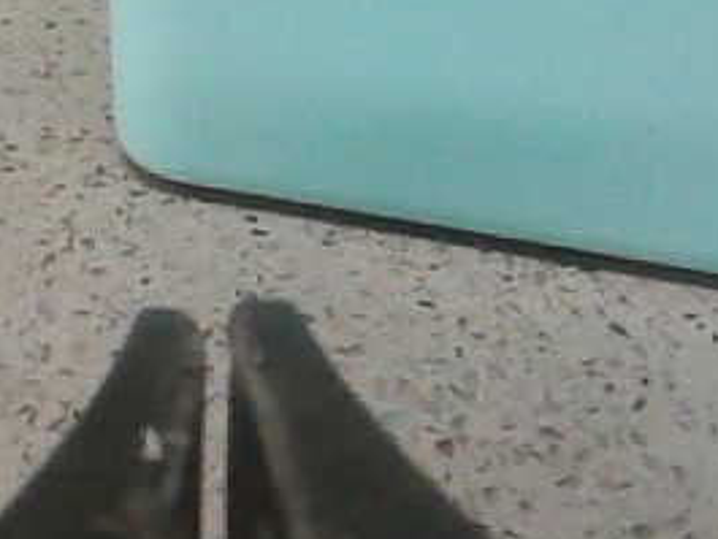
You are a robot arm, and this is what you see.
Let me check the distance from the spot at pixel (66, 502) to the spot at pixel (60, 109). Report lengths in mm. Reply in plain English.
I get 143 millimeters.
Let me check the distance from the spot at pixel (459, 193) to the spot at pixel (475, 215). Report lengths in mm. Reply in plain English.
I get 5 millimeters.
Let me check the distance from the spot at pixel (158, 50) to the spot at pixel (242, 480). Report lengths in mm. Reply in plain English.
I get 93 millimeters.
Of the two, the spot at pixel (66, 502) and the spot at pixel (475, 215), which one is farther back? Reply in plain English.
The more distant is the spot at pixel (475, 215).
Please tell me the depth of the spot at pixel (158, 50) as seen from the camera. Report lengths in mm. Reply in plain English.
182 millimeters or so.
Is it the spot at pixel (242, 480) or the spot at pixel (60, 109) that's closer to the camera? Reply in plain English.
Closer: the spot at pixel (242, 480)
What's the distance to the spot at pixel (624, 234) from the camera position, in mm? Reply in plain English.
Approximately 199 millimeters.
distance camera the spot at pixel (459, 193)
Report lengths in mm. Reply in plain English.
195 millimeters.
